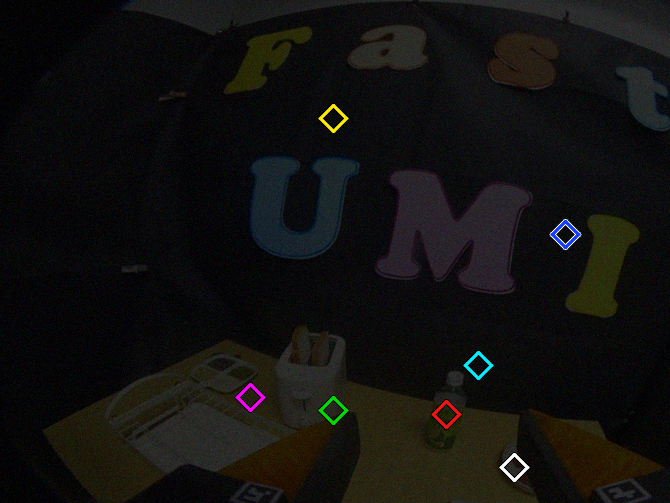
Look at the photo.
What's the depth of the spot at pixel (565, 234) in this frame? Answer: 630 millimetres.
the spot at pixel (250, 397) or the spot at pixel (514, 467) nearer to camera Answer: The spot at pixel (514, 467).
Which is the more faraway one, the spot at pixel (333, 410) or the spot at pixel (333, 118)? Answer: The spot at pixel (333, 118).
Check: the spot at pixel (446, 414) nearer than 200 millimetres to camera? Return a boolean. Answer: False
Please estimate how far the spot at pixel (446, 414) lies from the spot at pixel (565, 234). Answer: 553 millimetres.
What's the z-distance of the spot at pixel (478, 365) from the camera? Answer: 727 millimetres.
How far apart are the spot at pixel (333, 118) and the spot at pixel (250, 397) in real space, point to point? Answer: 813 millimetres.
